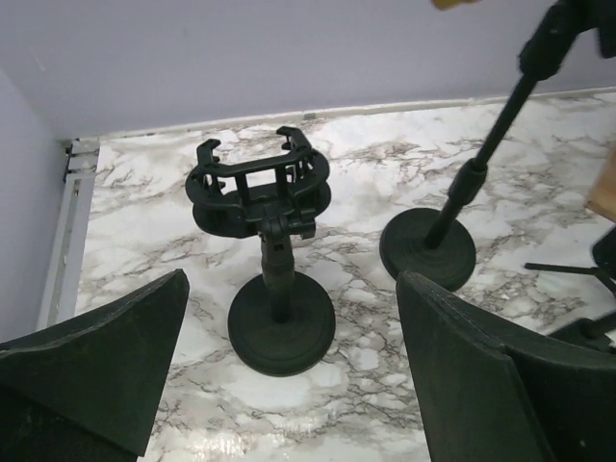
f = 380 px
- How much lateral travel brings the tool tip in line with the shock-mount stand at (x=281, y=321)? Use a full sentence.
- Taken left-right from the claw, the shock-mount stand at (x=281, y=321) is located 22 mm to the left.
- How far does the camera sit from the shock-mount stand at (x=281, y=321)? Use a full sentence.
- The camera sees the shock-mount stand at (x=281, y=321) at a depth of 370 mm.
